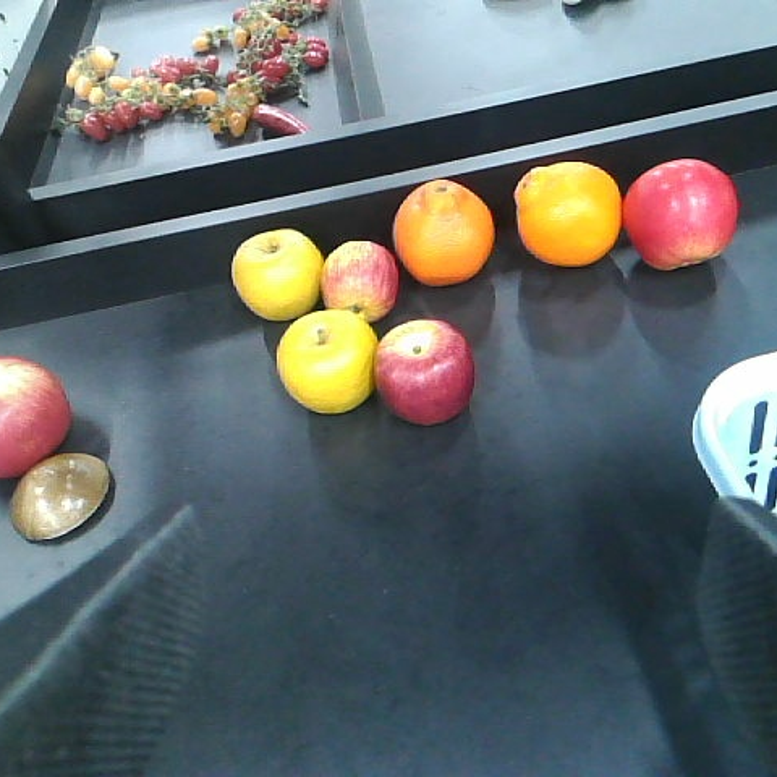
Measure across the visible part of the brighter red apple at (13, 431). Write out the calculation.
Actual size: about 9.1 cm
Edges: (13, 356), (13, 476)
Size in the image = 476 - 356 = 120 px
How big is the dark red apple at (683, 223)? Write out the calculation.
Actual size: about 8.6 cm
Edges: (668, 163), (694, 263)
Size in the image = sqrt((694 - 668)^2 + (263 - 163)^2) = 103 px
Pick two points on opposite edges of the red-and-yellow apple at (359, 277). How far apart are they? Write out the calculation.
Actual size: about 6.5 cm
Edges: (325, 266), (397, 290)
Size in the image = sqrt((397 - 325)^2 + (290 - 266)^2) = 76 px
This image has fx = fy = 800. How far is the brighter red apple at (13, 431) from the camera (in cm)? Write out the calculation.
Distance = focal length * actual size / size in the image = 800 * 9.1 / 120 = 60.7 cm
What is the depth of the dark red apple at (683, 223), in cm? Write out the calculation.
Distance = focal length * actual size / size in the image = 800 * 8.6 / 103 = 66.8 cm
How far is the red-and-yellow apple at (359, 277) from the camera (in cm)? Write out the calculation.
Distance = focal length * actual size / size in the image = 800 * 6.5 / 76 = 68.4 cm
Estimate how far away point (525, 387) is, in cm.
63.9
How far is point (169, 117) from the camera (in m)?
1.023
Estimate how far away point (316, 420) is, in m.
0.643
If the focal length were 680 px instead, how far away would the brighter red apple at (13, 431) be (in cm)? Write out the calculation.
Distance = focal length * actual size / size in the image = 680 * 9.1 / 120 = 51.6 cm
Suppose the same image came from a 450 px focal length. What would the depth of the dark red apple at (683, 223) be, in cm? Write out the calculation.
Distance = focal length * actual size / size in the image = 450 * 8.6 / 103 = 37.6 cm
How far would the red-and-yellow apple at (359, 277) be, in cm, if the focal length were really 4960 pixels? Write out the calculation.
Distance = focal length * actual size / size in the image = 4960 * 6.5 / 76 = 424.2 cm
